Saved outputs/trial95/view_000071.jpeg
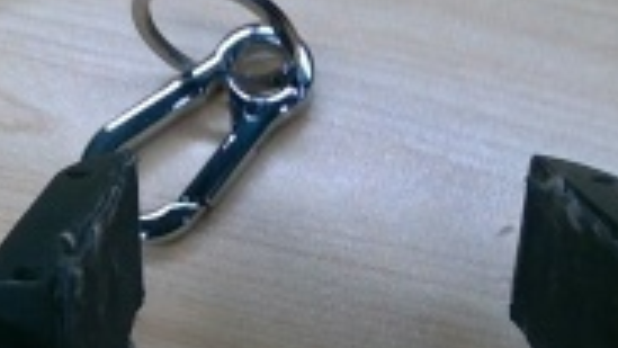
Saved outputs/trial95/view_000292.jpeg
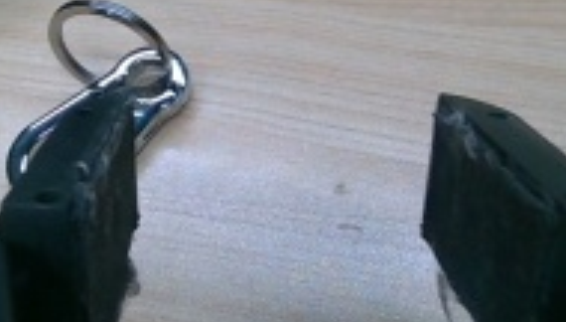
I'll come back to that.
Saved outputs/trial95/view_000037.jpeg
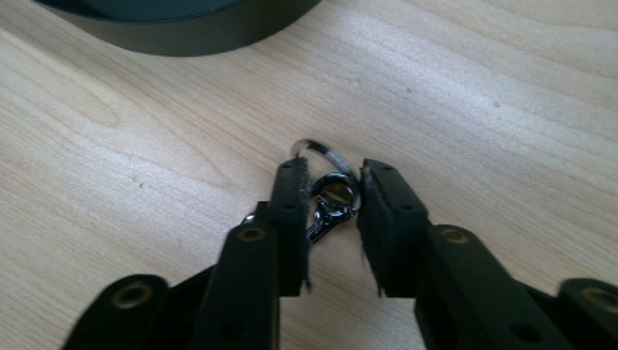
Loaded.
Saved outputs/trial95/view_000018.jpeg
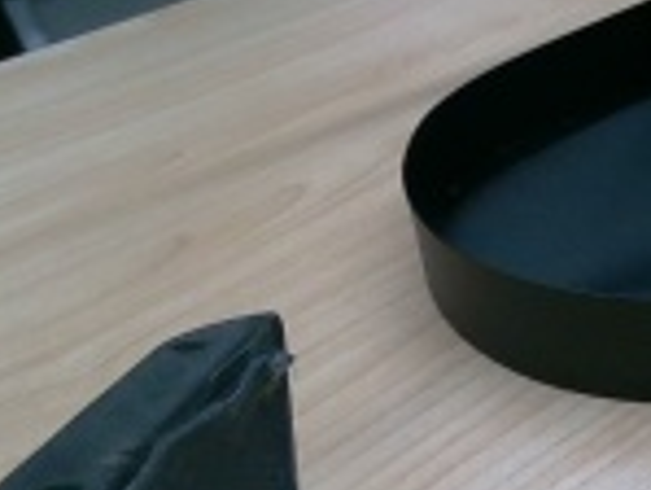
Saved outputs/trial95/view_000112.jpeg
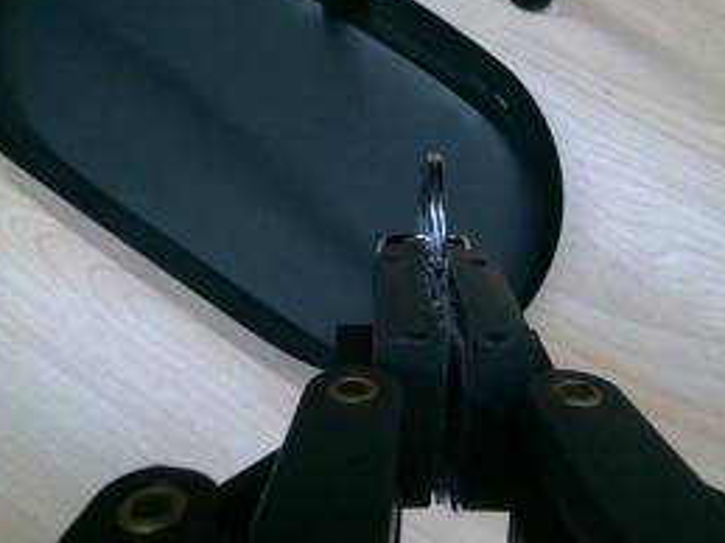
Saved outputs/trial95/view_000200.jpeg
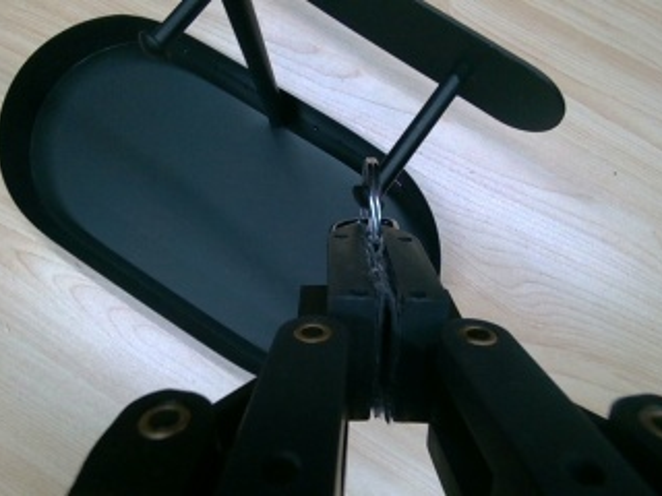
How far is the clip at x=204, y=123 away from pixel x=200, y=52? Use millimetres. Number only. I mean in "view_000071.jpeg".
18
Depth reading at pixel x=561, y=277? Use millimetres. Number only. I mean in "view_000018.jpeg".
259
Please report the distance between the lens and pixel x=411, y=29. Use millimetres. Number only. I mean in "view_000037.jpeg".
116
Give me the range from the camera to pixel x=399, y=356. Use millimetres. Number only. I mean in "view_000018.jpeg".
250
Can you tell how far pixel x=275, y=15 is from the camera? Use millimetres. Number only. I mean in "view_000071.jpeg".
135
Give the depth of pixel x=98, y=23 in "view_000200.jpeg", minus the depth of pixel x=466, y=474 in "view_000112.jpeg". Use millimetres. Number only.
206
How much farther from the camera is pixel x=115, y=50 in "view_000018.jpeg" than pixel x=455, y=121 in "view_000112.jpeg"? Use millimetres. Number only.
216
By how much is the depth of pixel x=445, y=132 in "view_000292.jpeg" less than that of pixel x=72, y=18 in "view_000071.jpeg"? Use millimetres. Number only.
50
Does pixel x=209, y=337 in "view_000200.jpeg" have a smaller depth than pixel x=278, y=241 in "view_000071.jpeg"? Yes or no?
No
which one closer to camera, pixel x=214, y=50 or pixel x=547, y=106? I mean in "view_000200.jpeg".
pixel x=547, y=106
